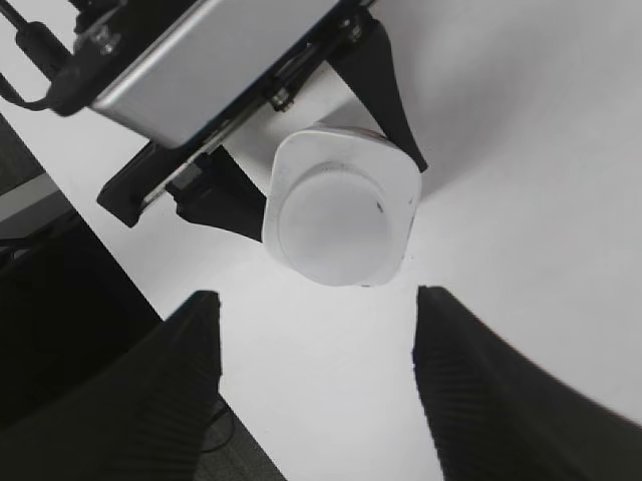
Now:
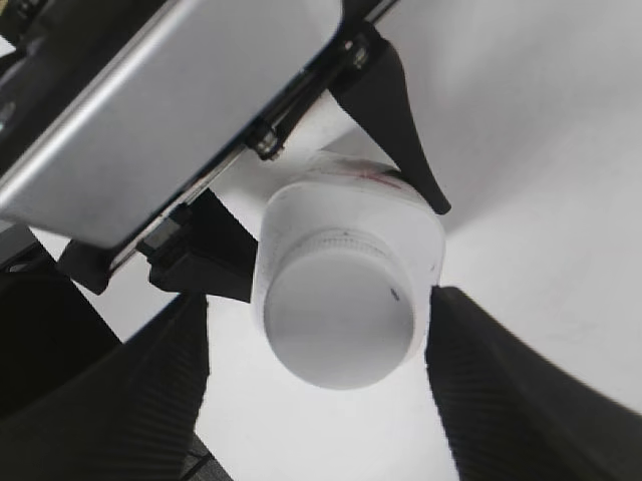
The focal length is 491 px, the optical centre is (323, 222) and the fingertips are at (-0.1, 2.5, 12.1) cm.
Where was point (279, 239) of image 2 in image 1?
[288, 174]
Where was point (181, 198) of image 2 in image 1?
[204, 147]
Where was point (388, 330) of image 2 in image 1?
[375, 234]
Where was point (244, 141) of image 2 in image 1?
[262, 94]
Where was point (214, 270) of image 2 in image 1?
[231, 207]
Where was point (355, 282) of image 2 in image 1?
[351, 197]
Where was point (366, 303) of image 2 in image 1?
[359, 214]
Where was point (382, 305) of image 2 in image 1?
[371, 216]
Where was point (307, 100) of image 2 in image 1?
[311, 68]
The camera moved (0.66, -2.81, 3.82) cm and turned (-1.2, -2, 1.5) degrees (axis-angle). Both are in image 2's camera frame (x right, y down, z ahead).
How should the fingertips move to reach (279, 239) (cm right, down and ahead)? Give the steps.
Same point in image 1: (288, 174)
Lens distortion: small
With the camera's turn undone = (288, 174) rotated by (1.2, 2, -1.5) degrees = (304, 164)
Parallax in y = 164 - 239 = -75 px
Pixels from centre = 164 - 222 = -58 px
Depth = (focal length × move down - pixels from centre × move ahead) / parallax = (491 × (-2.81) - (-58) × 3.82) / (-75) = (-1379.71 - (-221.56)) / (-75) = -1158.15 / (-75) = 15.4 cm
Right of the camera = (x - centre x) × depth / focal length = (279 - 323) × 15.4 / 491 = -1.4 cm
Down from the camera = (y - centre y) × depth / focal length = (239 - 222) × 15.4 / 491 = 0.5 cm
From the fingertips = (right, down, depth) - fingertips = (-1.4, 0.5, 15.4) - (-0.1, 2.5, 12.1) = (-1.3, -2.0, 3.3) cm
Would closing now pinch that exact spot? no
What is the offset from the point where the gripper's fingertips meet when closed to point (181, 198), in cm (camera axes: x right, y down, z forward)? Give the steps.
Same point in image 1: (204, 147)
Lens distortion: small
With the camera's turn undone = (204, 147) rotated by (1.2, 2, -1.5) degrees = (220, 140)
Parallax in y = 140 - 198 = -58 px
Pixels from centre = 140 - 222 = -82 px
Depth = (focal length × move down - pixels from centre × move ahead) / parallax = (491 × (-2.81) - (-82) × 3.82) / (-58) = (-1379.71 - (-313.24)) / (-58) = -1066.47 / (-58) = 18.4 cm
Right of the camera = (x - centre x) × depth / focal length = (181 - 323) × 18.4 / 491 = -5.3 cm
Down from the camera = (y - centre y) × depth / focal length = (198 - 222) × 18.4 / 491 = -0.9 cm
From the fingertips = (right, down, depth) - fingertips = (-5.3, -0.9, 18.4) - (-0.1, 2.5, 12.1) = (-5.2, -3.4, 6.3) cm
Would closing now pinch that exact spot? no
